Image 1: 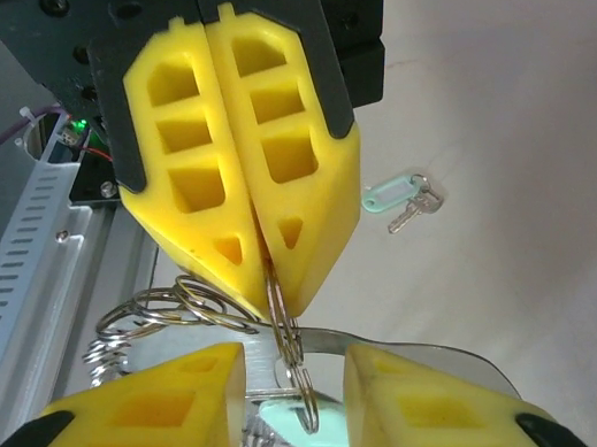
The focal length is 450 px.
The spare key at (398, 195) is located 275 millimeters from the end effector's fingertips.
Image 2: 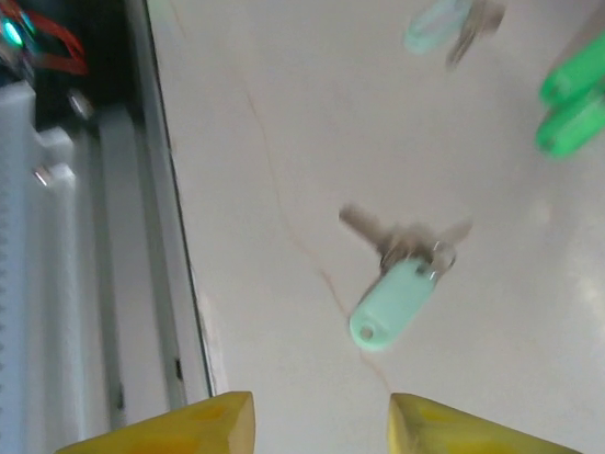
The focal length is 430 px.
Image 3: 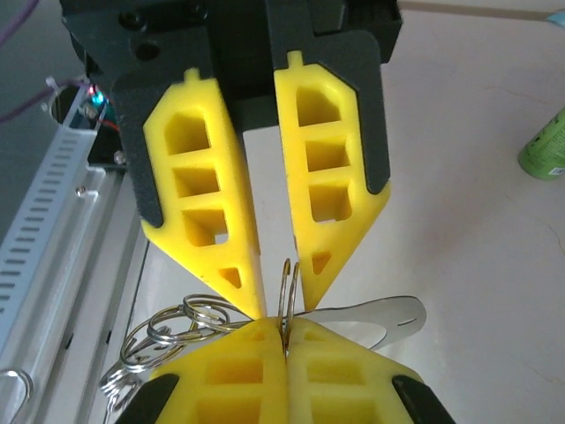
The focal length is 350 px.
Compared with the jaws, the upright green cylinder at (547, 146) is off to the right.
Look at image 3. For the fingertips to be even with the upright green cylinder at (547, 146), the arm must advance 292 millimeters.
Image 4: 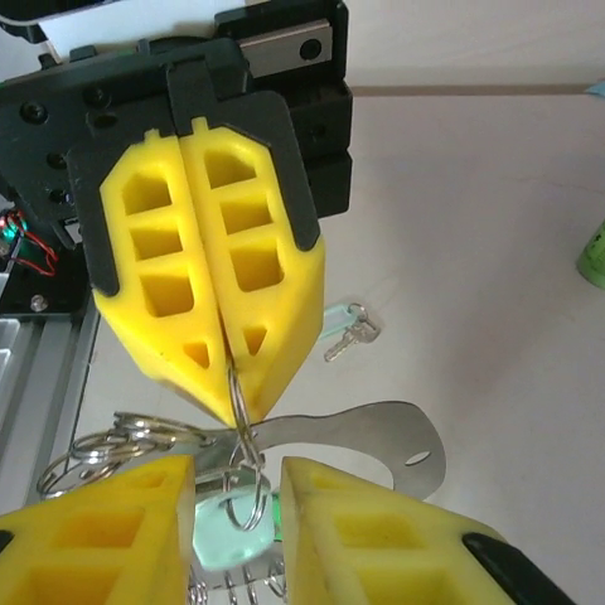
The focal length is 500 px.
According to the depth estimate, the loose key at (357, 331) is 379 millimeters from the camera.
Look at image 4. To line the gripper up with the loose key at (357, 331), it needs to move 91 millimeters right.
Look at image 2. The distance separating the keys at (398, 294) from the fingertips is 115 millimeters.
